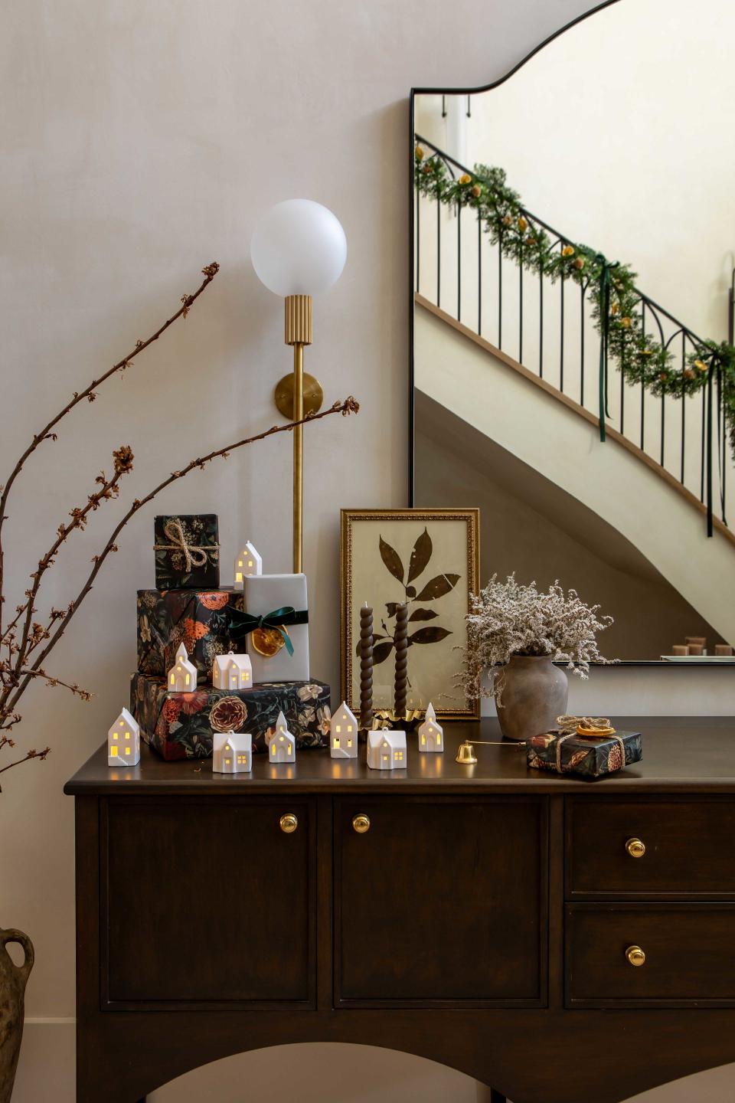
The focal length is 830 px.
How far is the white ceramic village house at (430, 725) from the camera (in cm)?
159.7
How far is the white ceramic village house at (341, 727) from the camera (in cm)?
154.8
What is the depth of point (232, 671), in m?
1.57
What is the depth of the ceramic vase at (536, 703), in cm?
164.7
